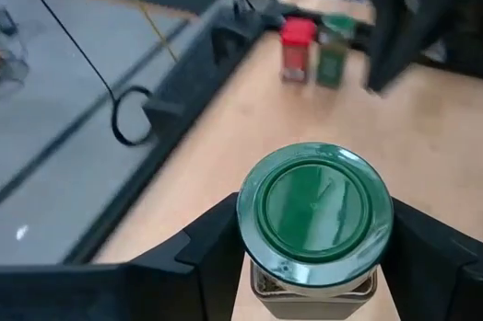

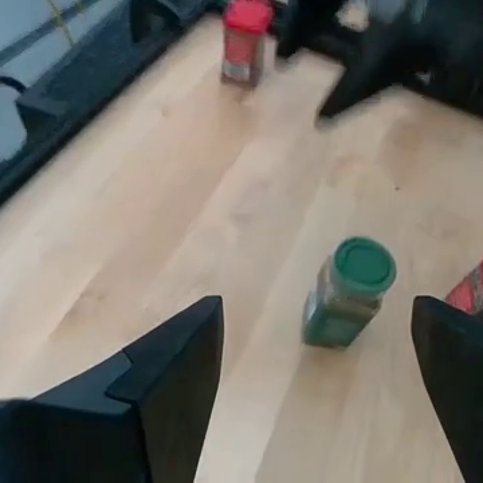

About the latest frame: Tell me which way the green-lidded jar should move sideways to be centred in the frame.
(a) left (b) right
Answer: (a) left
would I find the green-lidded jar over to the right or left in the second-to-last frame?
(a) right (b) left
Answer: (a) right
